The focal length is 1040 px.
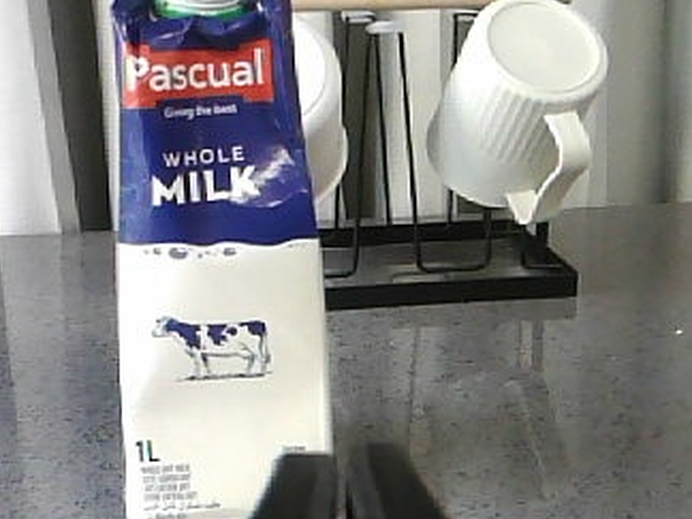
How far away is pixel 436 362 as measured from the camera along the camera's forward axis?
1.736ft

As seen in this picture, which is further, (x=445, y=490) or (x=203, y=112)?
(x=445, y=490)

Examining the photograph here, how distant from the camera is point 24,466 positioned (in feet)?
1.430

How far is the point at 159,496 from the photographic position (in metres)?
0.384

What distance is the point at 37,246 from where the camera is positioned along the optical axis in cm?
73.6

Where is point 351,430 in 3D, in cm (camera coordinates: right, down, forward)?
(0.2, 7.5, 45.8)

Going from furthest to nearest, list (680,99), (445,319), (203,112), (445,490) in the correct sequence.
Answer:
(680,99) → (445,319) → (445,490) → (203,112)

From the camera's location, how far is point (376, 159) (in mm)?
762

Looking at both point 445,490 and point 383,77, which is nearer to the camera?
point 445,490

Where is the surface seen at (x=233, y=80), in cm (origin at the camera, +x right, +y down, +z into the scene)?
(-3.7, -6.0, 35.1)

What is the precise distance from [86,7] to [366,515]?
0.709m

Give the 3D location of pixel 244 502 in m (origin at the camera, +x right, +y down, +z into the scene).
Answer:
(-0.037, 0.090, 0.386)

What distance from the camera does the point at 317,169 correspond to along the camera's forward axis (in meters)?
0.570

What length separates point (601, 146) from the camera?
0.806 meters

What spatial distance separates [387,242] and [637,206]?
8.50 inches

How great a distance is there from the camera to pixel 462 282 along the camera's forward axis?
2.001ft

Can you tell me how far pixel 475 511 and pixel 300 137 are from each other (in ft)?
0.508

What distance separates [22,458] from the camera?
1.450 ft

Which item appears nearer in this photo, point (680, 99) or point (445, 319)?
point (445, 319)

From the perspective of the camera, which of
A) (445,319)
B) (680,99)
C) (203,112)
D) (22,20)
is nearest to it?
(203,112)

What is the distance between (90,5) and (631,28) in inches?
15.52

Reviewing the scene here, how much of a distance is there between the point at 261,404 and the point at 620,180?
0.513 metres

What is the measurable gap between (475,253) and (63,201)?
0.996ft
